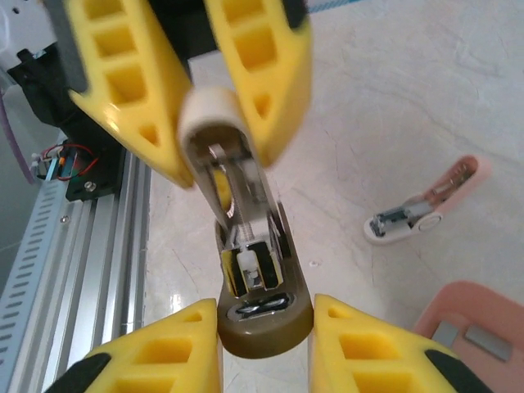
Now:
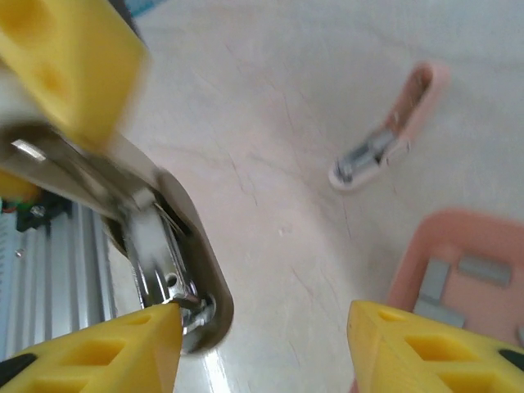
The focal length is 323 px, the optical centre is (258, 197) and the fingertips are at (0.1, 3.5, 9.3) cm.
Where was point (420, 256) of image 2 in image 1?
[432, 318]
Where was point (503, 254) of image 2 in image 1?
[506, 334]
